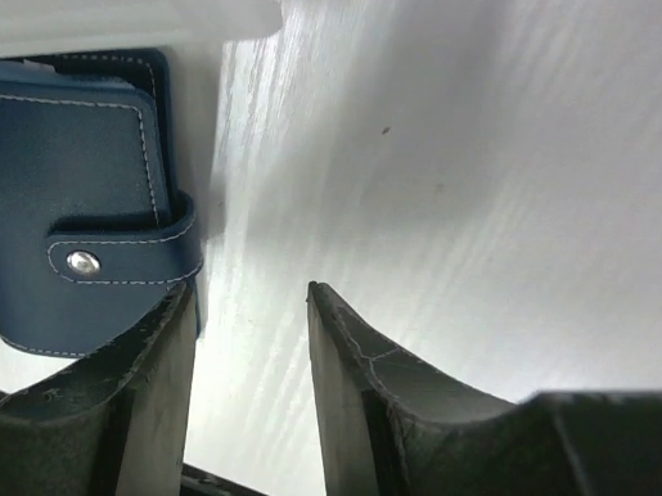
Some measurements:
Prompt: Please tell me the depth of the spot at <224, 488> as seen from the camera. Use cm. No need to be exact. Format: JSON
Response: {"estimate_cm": 25}

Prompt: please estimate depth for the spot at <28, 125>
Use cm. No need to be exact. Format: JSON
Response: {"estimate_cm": 13}

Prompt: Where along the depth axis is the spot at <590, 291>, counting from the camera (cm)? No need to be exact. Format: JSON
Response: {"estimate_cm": 16}

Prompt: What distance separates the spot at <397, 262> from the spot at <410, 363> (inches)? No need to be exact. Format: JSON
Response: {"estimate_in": 3}

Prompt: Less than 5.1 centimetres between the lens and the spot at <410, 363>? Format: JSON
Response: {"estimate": false}

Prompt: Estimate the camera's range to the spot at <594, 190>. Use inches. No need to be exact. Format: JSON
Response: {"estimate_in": 6}

